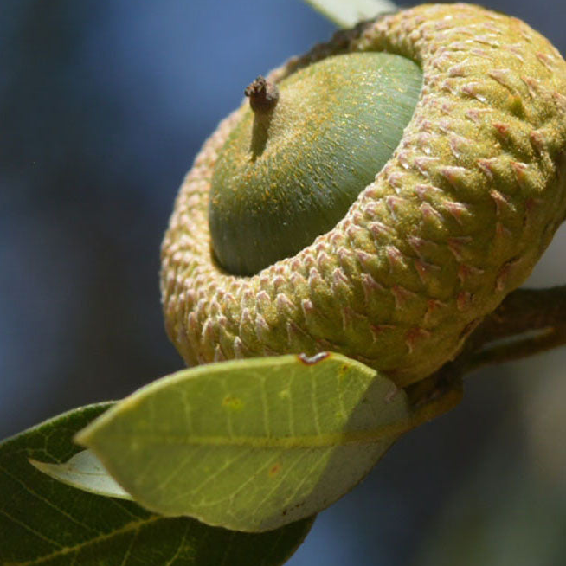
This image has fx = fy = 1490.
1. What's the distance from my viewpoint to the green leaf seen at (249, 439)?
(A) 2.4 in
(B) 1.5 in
(A)
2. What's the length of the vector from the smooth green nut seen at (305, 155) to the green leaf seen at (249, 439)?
0.7 in
